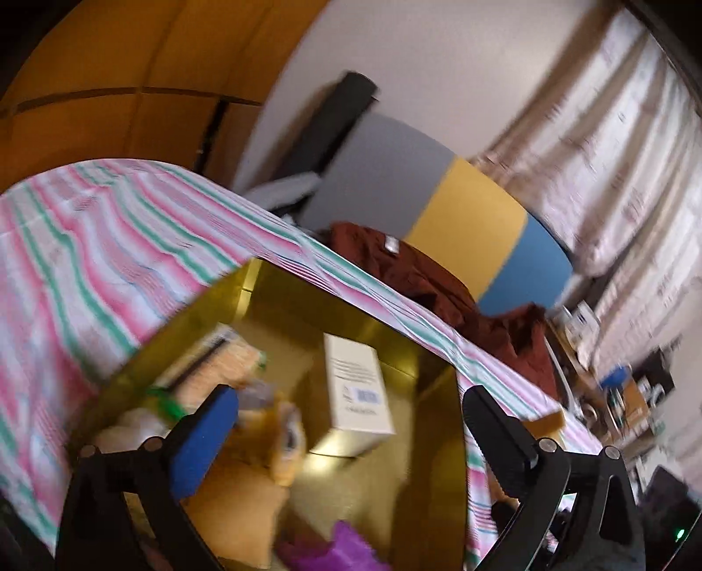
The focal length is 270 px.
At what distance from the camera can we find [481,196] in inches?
34.04

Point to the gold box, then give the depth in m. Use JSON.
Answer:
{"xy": [417, 365], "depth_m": 0.321}

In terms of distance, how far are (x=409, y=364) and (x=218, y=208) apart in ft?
1.309

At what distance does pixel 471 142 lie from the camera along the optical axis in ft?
3.105

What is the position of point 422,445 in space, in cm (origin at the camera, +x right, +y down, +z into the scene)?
(8.2, 15.4, 26.3)

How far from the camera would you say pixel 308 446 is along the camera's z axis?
20.6 cm

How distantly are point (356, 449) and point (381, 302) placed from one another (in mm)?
270

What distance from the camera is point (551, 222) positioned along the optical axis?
88.4 centimetres

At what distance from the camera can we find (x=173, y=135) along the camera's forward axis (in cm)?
61.9

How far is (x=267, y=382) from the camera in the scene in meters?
0.238

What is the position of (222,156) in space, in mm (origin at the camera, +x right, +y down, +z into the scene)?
(-560, -664, 963)

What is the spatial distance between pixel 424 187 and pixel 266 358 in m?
0.859

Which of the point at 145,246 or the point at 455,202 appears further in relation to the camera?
the point at 455,202

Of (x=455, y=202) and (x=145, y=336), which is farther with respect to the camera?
(x=455, y=202)

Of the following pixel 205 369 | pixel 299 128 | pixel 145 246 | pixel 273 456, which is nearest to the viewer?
pixel 273 456

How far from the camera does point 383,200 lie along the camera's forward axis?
2.973 feet

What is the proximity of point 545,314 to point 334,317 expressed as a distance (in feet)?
2.819

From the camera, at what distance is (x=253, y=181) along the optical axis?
123.5 cm
